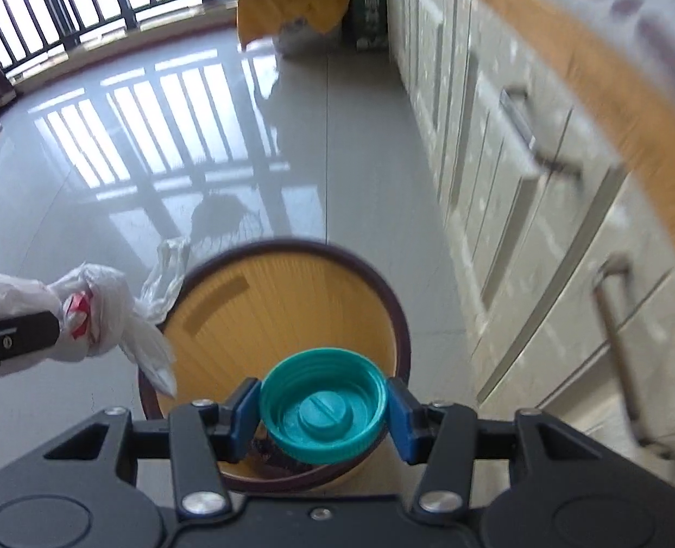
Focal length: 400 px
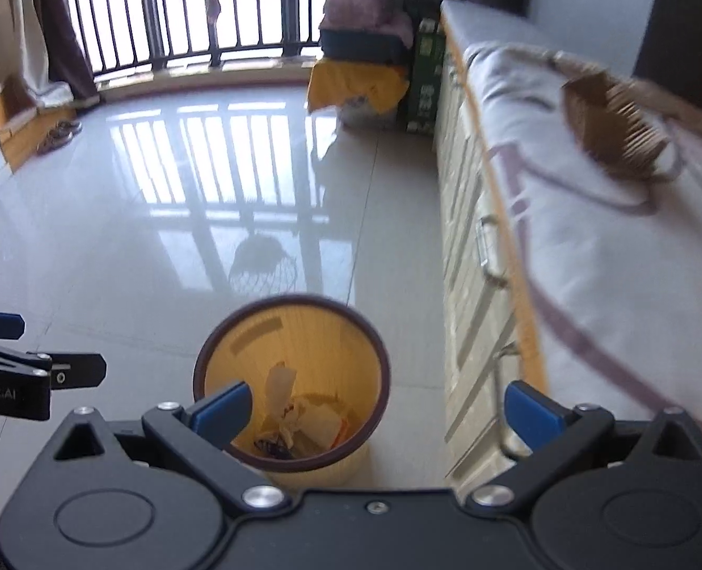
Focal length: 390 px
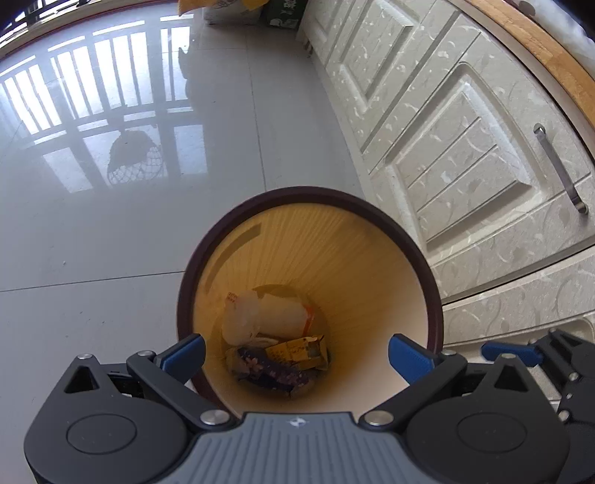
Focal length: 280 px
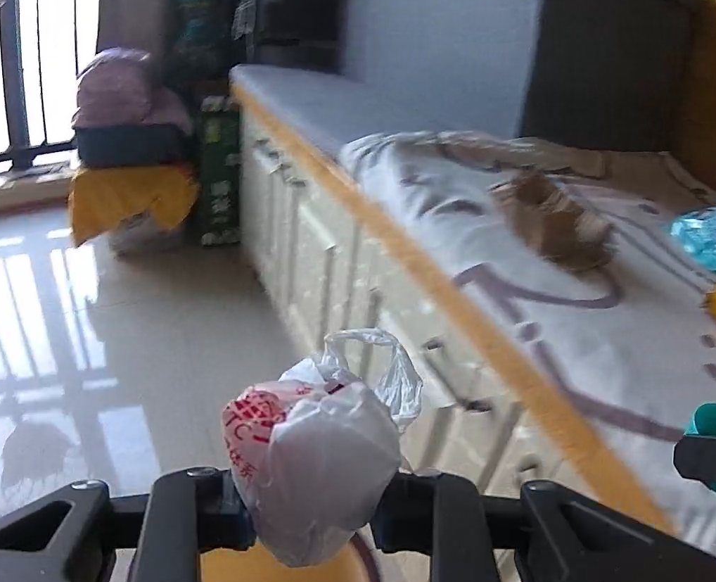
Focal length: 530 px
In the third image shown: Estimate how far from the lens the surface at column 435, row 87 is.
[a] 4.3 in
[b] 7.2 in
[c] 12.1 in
[c]
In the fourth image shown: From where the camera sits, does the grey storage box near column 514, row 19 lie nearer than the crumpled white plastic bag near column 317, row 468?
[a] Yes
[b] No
[b]
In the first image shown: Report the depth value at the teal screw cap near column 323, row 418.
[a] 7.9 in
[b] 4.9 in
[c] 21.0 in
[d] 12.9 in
[b]
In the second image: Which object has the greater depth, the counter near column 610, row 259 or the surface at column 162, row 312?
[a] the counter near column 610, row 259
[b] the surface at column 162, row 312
[b]
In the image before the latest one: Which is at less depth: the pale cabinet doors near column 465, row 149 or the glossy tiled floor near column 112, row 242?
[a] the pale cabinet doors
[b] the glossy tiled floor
[a]
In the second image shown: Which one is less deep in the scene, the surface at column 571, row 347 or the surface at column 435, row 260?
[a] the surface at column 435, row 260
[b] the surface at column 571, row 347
[b]
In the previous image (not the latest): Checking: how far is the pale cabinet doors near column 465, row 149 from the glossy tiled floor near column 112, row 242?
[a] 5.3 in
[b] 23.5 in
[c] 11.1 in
[b]
